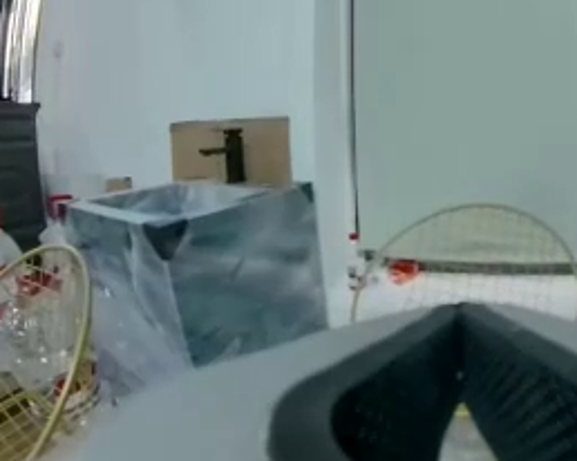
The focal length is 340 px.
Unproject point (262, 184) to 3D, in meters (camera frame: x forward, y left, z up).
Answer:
(1.165, 0.087, 0.147)

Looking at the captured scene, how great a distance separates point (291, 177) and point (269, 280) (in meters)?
0.388

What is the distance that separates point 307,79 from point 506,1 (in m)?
0.709

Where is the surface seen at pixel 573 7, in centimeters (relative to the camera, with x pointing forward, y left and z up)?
(61.1, -81.7, 67.0)

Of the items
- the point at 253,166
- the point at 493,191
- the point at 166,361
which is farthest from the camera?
the point at 253,166

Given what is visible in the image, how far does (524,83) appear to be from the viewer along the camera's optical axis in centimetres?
78.8

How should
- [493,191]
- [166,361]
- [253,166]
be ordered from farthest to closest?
[253,166] > [493,191] > [166,361]

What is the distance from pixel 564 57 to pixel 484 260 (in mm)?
759

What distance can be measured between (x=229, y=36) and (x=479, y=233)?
113.4 centimetres

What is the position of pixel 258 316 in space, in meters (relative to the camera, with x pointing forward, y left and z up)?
(0.854, 0.074, -0.199)

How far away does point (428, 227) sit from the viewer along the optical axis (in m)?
1.131

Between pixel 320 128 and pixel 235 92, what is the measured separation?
0.349 m

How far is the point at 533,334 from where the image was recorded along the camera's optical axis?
0.242 feet

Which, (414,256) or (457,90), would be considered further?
(414,256)

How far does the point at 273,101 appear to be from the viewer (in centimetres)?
110.4

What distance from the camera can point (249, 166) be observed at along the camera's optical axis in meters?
1.172

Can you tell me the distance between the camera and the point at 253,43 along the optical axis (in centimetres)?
109.6

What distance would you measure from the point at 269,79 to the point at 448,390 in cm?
113.7

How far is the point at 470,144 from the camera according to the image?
0.955 meters

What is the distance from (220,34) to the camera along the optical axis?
1170 mm

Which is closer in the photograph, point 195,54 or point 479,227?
point 479,227

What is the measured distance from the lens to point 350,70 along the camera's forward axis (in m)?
1.129

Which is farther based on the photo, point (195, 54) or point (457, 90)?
point (195, 54)
